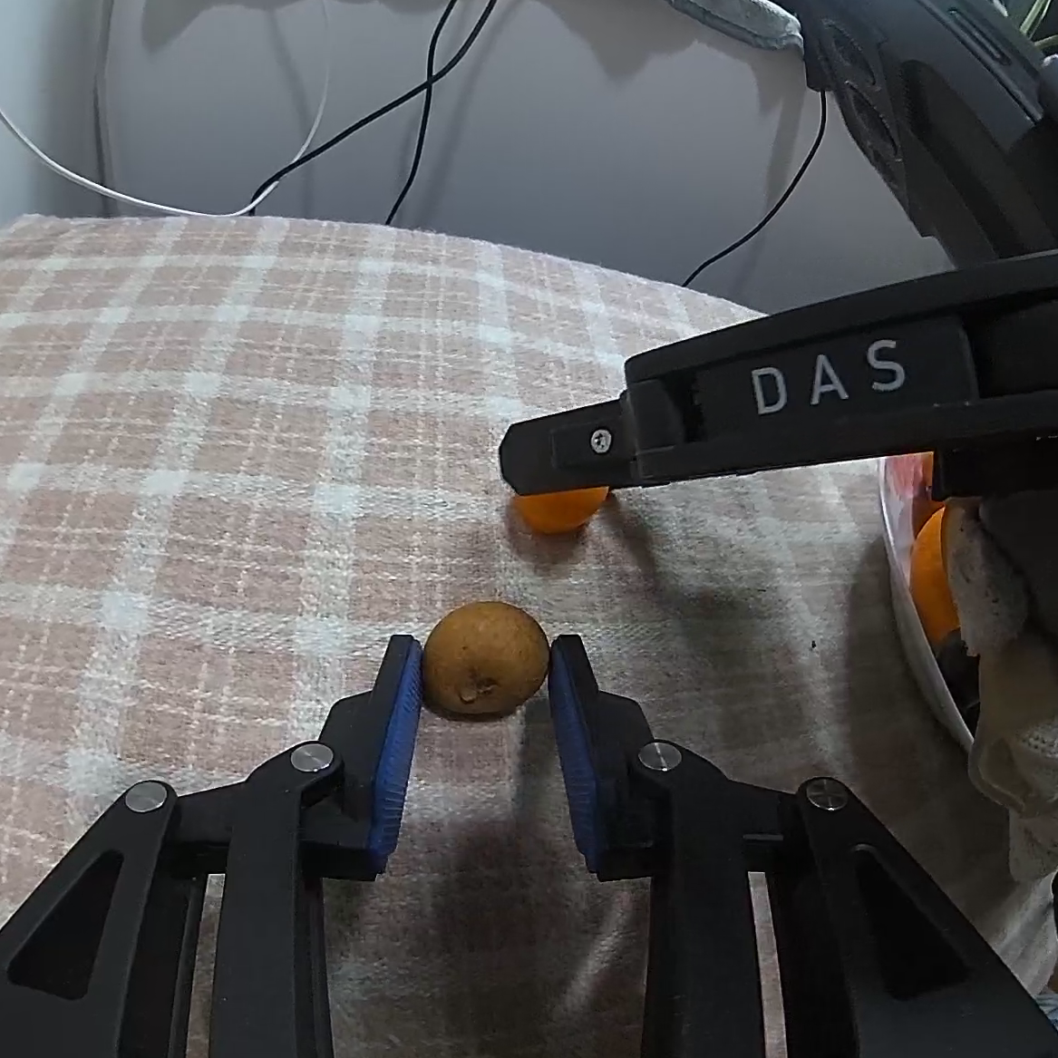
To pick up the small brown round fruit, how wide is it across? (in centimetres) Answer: 2.7 cm
